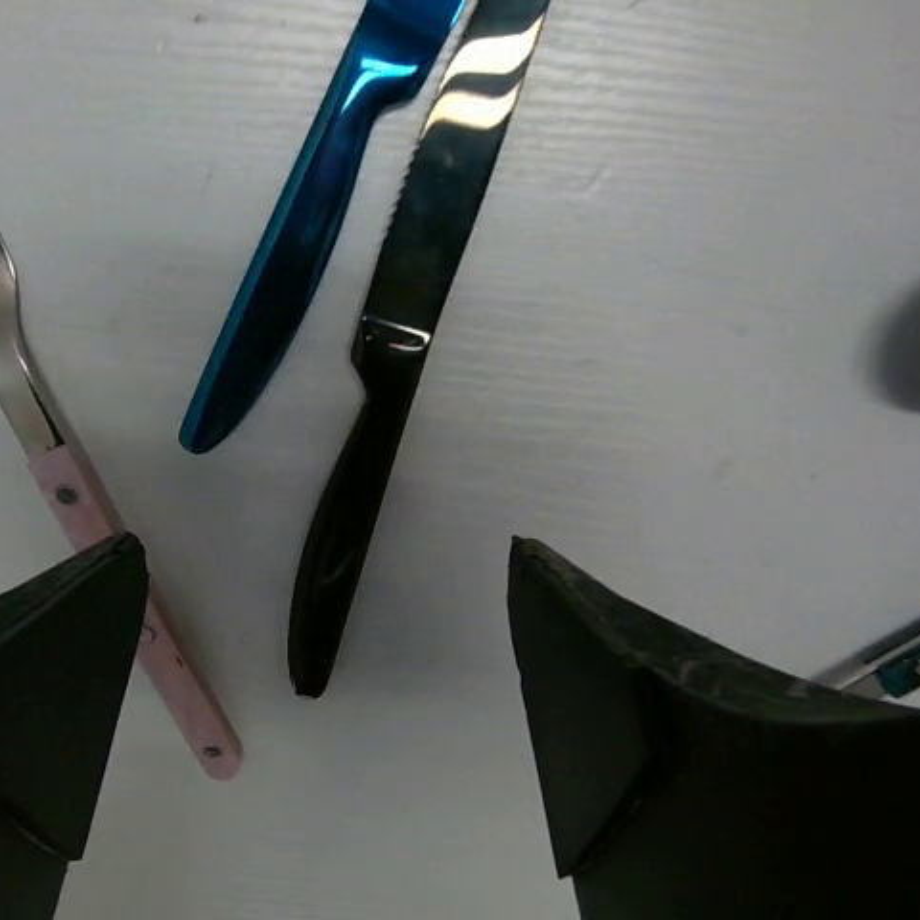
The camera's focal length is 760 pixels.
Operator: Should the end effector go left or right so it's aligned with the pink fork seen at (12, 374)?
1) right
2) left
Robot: 2
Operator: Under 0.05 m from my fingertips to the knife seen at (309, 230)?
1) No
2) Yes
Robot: 1
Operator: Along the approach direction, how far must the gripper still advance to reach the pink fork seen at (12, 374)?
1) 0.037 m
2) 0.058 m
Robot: 2
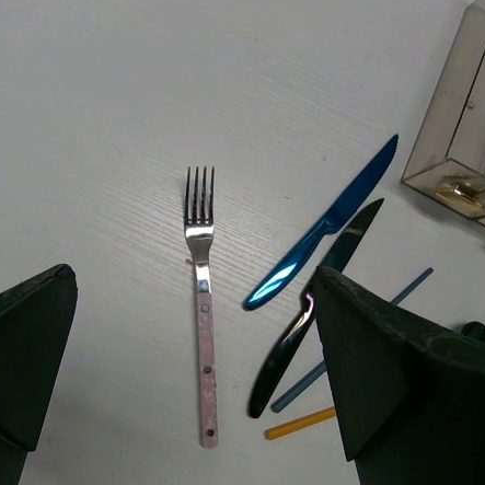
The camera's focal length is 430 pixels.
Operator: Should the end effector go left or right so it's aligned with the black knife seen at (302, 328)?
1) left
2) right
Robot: 2
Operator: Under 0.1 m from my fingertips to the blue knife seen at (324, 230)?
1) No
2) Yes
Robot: 1
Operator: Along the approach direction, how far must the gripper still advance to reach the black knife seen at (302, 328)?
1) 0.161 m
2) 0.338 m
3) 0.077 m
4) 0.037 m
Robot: 3
